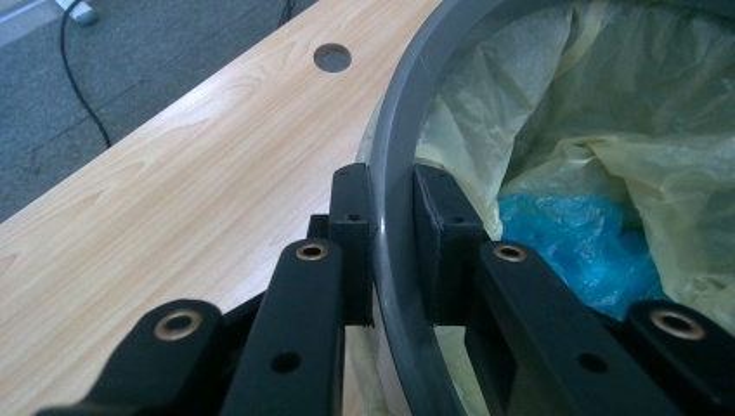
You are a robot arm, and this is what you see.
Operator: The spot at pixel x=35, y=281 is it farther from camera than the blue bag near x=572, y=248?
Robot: Yes
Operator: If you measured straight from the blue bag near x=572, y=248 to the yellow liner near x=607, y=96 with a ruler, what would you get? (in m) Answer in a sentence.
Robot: A string stretched from the blue bag near x=572, y=248 to the yellow liner near x=607, y=96 would measure 0.090 m.
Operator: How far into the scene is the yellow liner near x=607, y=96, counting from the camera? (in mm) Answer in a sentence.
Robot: The yellow liner near x=607, y=96 is at a depth of 215 mm.
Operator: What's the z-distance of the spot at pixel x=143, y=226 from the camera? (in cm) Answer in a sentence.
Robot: In camera coordinates, the spot at pixel x=143, y=226 has a depth of 38.6 cm.
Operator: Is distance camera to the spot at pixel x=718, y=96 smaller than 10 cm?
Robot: No
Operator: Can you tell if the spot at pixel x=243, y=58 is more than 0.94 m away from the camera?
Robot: No
